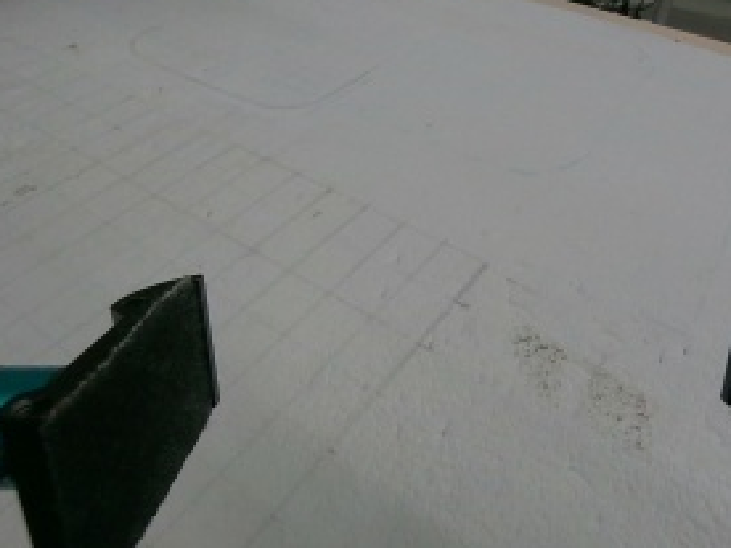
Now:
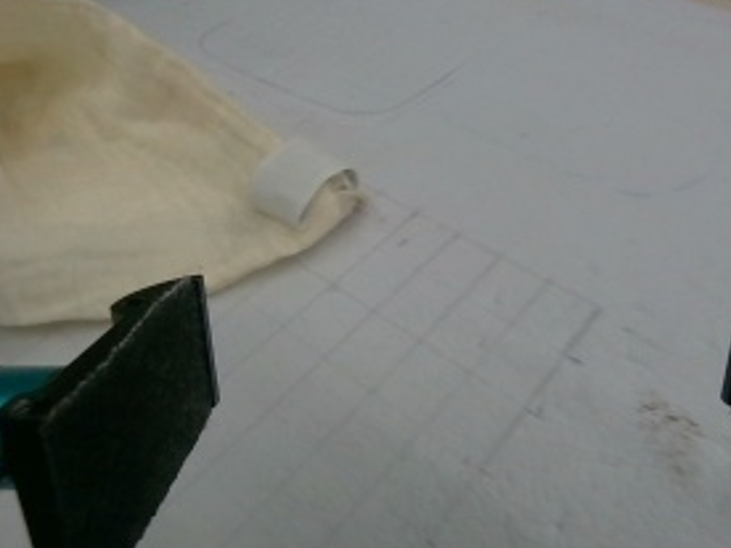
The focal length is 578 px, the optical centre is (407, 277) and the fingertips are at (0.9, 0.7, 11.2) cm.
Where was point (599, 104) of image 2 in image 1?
[497, 100]
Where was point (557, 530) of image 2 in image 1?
[441, 436]
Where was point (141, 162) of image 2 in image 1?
[79, 150]
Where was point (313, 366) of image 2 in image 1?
[232, 316]
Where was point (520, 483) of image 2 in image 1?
[411, 401]
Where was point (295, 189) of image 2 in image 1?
[220, 171]
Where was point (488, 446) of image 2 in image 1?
[385, 373]
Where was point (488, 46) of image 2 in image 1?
[402, 50]
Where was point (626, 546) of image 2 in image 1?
[498, 445]
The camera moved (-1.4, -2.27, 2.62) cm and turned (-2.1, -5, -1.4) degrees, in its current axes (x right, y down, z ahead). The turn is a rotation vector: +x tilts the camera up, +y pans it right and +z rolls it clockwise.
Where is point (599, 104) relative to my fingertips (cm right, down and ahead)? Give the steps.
Same point in image 1: (497, 100)
Lens distortion: small
Without the rotation = (497, 100) rotated by (2.1, 5, 1.4) degrees = (556, 76)
Parallax in x = 556 - 599 = -43 px
Pixels from centre = 556 - 407 = 149 px
Depth = (focal length * move right - pixels from centre * move ahead) / parallax = (578 * (-1.4) - 149 * 2.62) / (-43) = (-809.2 - 390.38) / (-43) = -1199.58 / (-43) = 27.9 cm
Right of the camera = (x - centre x) * depth / focal length = (599 - 407) * 27.9 / 578 = 9.3 cm
Down from the camera = (y - centre y) * depth / focal length = (104 - 277) * 27.9 / 578 = -8.4 cm
Offset = (right, down, depth) - fingertips = (9.3, -8.4, 27.9) - (0.9, 0.7, 11.2) = (8.4, -9.1, 16.7) cm
Between the fingers? no
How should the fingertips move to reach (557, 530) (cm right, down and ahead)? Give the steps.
Same point in image 1: (441, 436)
Lens distortion: small
Without the rotation = (441, 436) rotated by (2.1, 5, 1.4) degrees = (488, 416)
Parallax in y = 416 - 530 = -114 px
Pixels from centre = 416 - 277 = 139 px
Depth = (focal length * move down - pixels from centre * move ahead) / parallax = (578 * (-2.27) - 139 * 2.62) / (-114) = (-1312.06 - 364.18) / (-114) = -1676.24 / (-114) = 14.7 cm
Right of the camera = (x - centre x) * depth / focal length = (557 - 407) * 14.7 / 578 = 3.8 cm
Down from the camera = (y - centre y) * depth / focal length = (530 - 277) * 14.7 / 578 = 6.4 cm
Offset = (right, down, depth) - fingertips = (3.8, 6.4, 14.7) - (0.9, 0.7, 11.2) = (2.9, 5.7, 3.5) cm
Between the fingers? no
